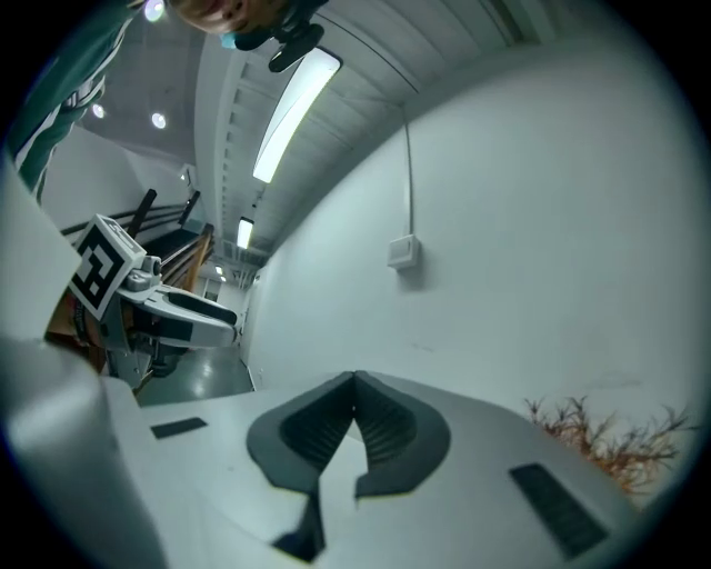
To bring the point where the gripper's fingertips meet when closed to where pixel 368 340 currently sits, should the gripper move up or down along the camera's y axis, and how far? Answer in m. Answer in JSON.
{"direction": "down", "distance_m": 0.126}

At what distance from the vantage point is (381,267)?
0.586 meters

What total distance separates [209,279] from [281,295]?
471.6 cm

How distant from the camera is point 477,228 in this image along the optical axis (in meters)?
0.348

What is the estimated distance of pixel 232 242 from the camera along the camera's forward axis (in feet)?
10.386

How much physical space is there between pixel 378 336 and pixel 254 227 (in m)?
3.383

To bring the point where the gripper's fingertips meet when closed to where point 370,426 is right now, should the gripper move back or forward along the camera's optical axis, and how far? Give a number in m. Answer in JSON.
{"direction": "back", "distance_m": 0.025}

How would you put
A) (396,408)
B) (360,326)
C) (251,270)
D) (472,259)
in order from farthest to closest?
(251,270)
(360,326)
(472,259)
(396,408)

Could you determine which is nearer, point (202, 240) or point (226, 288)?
point (202, 240)

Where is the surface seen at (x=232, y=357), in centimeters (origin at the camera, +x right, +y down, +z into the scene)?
(-268.2, 154.1, 300.9)

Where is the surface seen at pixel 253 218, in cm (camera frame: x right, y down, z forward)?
(-179.7, -120.4, 256.8)

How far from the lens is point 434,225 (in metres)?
0.450

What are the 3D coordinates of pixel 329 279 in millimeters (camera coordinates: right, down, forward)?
(-140, -38, 878)

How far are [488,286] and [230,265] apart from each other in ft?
17.809

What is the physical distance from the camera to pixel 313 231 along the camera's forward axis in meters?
1.337

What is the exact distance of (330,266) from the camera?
914 mm

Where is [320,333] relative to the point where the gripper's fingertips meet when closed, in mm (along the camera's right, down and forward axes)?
(-168, 182, 696)

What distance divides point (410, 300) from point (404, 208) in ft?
1.094

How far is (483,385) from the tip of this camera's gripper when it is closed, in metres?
0.330

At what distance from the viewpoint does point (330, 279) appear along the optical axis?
0.866 meters

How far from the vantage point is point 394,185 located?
646 mm

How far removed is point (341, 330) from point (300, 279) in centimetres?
73.4

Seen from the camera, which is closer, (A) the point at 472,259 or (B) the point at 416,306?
(A) the point at 472,259

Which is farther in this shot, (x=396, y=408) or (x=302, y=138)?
(x=302, y=138)

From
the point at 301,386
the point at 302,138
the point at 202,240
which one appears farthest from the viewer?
the point at 202,240

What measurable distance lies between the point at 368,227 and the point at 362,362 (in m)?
0.556

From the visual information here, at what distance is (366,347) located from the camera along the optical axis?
0.539 m
